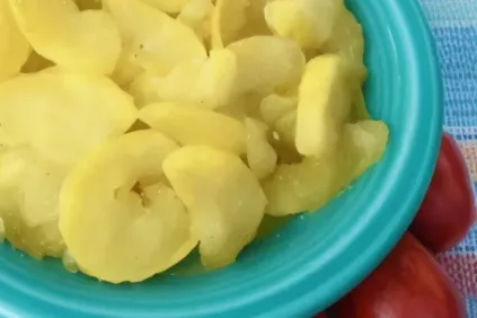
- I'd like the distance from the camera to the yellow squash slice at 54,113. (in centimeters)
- 32.1 centimeters.
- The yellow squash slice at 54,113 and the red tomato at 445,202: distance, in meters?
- 0.142 meters.
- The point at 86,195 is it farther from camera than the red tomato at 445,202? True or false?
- False.
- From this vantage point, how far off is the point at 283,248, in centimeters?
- 32.6 centimeters.
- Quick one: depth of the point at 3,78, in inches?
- 12.9 inches.
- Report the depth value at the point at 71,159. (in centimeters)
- 31.9 centimeters.
